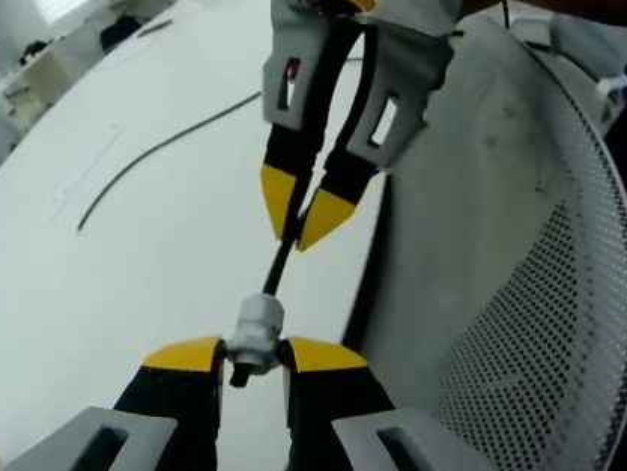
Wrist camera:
<question>Work out how far the spot at (187, 110) is from the spot at (5, 142).
A) 274.3 centimeters
B) 110.4 centimeters
C) 174.0 centimeters</question>
<answer>B</answer>
<question>Work out how far the spot at (109, 5) is from the spot at (501, 289).
A) 106.1 centimeters
B) 336.6 centimeters
C) 189.0 centimeters
D) 599.4 centimeters</question>
<answer>B</answer>
<question>Work out how far the spot at (121, 241) is from the spot at (384, 370).
A) 60.3 centimeters
B) 39.4 centimeters</question>
<answer>B</answer>
<question>Depth to the spot at (98, 24), please.
A) 197.5 centimeters
B) 117.5 centimeters
C) 332.0 centimeters</question>
<answer>B</answer>
<question>Find the depth of the spot at (187, 110).
A) 233.8 centimeters
B) 115.4 centimeters
C) 28.1 centimeters
D) 57.0 centimeters</question>
<answer>D</answer>
<question>From the camera's point of view, which is nearer: the spot at (109, 5) or the spot at (5, 142)?
A) the spot at (109, 5)
B) the spot at (5, 142)</question>
<answer>B</answer>
